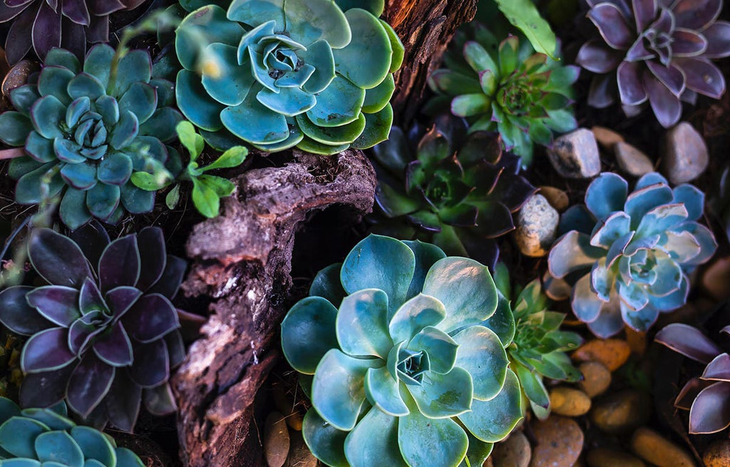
* **the tan pebble seen at x=604, y=352 span:** 1.1 inches
* **the blue-green succulent rosette seen at x=629, y=252_width:** 3.2 inches
* **the smooth stone seen at x=536, y=227 aperture needed:** 0.8 inches
